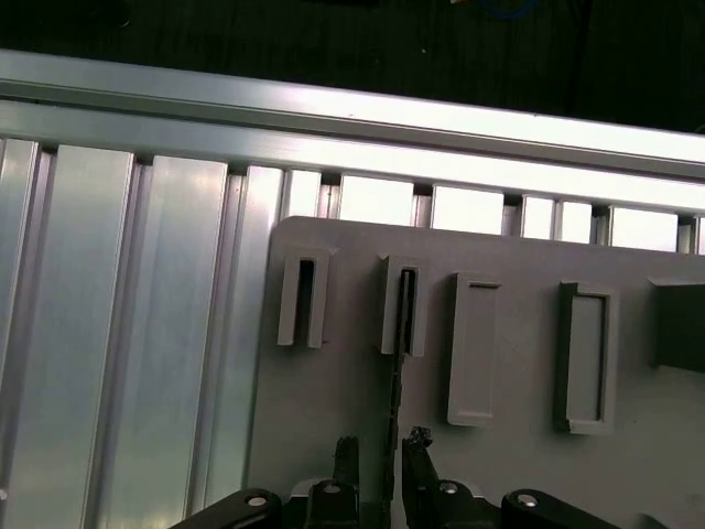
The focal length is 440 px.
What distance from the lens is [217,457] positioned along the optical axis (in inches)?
6.92

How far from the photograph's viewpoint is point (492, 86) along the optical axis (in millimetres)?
1004

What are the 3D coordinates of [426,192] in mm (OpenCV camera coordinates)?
(33, -34, 188)

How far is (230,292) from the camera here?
0.179m

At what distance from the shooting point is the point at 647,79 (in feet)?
3.436

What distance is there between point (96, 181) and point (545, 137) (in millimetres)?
191

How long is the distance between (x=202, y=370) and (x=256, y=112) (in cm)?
10.9

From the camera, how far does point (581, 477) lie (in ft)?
0.580

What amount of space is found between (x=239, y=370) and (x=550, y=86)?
1.093 metres

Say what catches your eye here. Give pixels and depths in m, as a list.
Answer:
- grey holder tray (329, 409): 0.174 m

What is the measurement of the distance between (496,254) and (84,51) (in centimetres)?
111.0

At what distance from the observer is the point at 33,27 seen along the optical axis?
0.945 meters

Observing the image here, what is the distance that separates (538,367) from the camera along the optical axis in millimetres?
178

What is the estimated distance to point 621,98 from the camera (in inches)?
40.80

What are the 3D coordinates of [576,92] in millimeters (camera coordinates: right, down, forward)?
(535, -423, 1025)
